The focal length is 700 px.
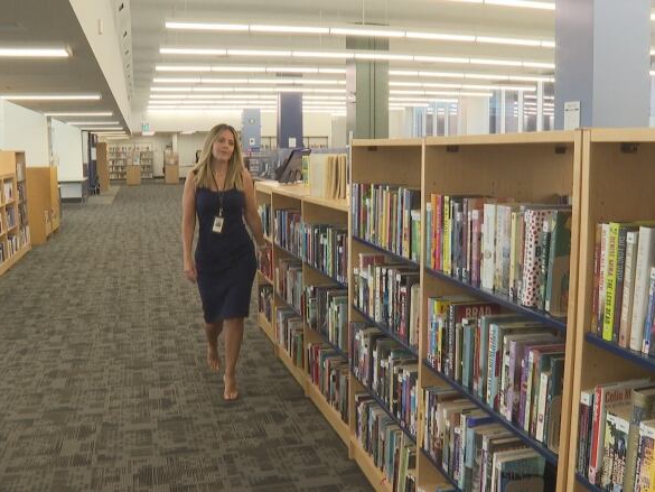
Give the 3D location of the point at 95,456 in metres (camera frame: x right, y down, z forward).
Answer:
(-1.16, 1.06, 3.56)

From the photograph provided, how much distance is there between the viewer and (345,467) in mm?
3408

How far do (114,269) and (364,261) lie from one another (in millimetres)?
6318

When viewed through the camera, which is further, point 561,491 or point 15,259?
point 15,259

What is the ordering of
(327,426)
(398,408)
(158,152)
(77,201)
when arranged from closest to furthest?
(398,408), (327,426), (77,201), (158,152)

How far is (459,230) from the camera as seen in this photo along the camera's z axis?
7.65ft

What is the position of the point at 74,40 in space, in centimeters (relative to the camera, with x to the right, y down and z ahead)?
(-168, -136, 473)

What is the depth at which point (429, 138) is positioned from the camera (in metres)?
2.51

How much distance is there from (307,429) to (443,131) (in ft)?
77.6

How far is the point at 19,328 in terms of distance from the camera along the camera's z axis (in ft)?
20.1

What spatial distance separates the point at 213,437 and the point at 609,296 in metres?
2.70

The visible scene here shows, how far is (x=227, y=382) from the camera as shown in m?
4.31

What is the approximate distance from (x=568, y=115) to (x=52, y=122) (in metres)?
15.4

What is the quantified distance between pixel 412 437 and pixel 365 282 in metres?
0.81

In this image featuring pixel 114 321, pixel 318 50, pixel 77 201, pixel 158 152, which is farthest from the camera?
pixel 158 152

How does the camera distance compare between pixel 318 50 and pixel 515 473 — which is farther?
pixel 318 50

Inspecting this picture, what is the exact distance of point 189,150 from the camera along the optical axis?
33709 millimetres

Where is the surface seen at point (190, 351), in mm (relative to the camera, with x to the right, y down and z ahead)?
(-1037, 801, 5358)

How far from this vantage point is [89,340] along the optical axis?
573 cm

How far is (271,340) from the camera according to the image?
5.58 metres

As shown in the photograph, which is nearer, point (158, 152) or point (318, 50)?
point (318, 50)

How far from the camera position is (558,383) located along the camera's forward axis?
6.00 ft

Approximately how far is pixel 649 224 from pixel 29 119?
15.4 m
